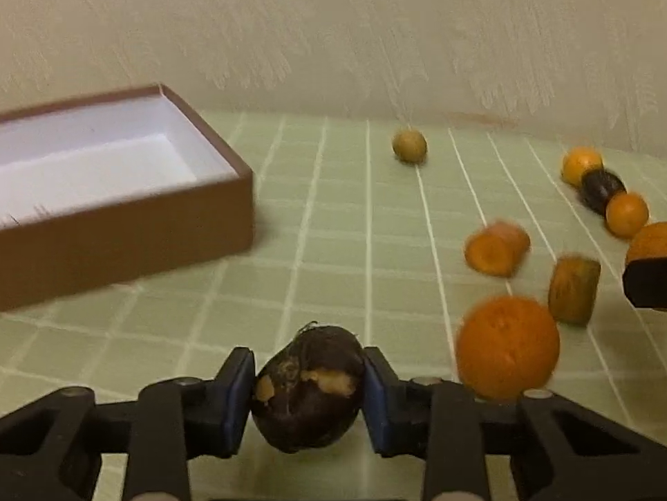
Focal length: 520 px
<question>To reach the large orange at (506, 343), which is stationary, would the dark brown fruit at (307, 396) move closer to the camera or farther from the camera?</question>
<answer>farther</answer>
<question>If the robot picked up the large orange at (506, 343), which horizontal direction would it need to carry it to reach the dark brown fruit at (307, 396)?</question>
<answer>left</answer>
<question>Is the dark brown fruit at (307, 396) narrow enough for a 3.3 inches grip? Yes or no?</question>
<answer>Yes</answer>
